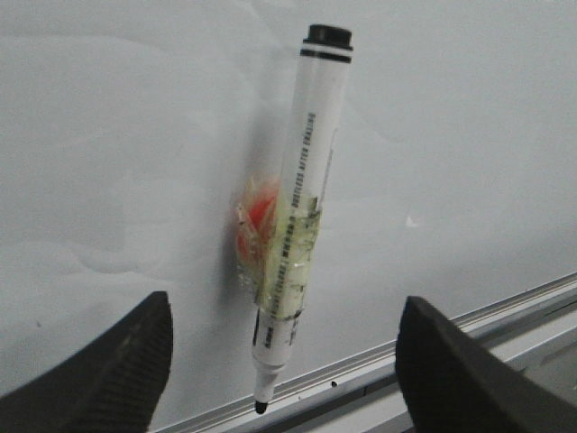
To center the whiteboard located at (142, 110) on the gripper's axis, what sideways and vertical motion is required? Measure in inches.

Left by 1.7 inches, up by 2.0 inches

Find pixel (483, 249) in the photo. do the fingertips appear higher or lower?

Lower

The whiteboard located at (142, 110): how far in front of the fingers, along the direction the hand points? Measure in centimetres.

3.7 centimetres

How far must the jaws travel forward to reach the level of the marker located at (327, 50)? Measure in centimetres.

3.8 centimetres

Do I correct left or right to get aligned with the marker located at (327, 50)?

Right

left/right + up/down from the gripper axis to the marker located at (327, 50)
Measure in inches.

Right by 0.5 inches, up by 2.6 inches

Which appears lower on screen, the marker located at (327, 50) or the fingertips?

The fingertips

